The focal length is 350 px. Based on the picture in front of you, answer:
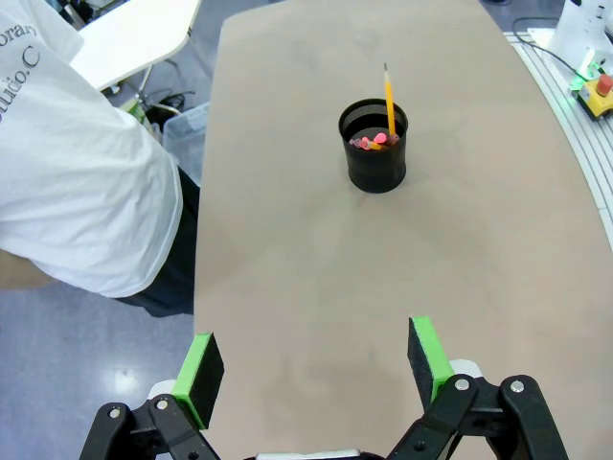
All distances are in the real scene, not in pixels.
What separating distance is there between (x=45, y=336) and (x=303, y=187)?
207.7cm

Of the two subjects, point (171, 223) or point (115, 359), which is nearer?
point (171, 223)

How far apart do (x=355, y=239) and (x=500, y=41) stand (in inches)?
19.67

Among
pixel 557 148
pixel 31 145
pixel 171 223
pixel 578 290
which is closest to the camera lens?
pixel 31 145

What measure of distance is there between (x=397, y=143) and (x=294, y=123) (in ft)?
0.734

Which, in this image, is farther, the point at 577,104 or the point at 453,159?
the point at 577,104

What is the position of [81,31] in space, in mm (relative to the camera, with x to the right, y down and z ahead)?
(-954, -866, 1061)

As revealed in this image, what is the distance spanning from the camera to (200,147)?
180.6cm

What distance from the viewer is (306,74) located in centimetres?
58.7

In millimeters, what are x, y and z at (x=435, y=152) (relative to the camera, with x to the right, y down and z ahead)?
(185, -121, 471)

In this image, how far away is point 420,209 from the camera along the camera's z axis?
0.445 m

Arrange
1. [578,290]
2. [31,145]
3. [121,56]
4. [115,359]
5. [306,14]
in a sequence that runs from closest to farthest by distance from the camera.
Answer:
[31,145] → [578,290] → [306,14] → [121,56] → [115,359]

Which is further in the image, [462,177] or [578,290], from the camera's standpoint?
[462,177]

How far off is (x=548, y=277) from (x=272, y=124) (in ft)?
1.562

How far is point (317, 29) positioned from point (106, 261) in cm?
59.5

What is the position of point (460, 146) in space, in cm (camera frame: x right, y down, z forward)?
(22.4, -13.2, 46.6)

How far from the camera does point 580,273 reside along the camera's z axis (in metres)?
0.358

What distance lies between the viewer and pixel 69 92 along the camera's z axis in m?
0.385

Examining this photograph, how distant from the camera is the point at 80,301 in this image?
1659mm

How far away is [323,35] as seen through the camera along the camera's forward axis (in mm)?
623

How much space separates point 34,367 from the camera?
1.581 m

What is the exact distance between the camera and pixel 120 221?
47.4 centimetres

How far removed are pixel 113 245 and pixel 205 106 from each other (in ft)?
4.762
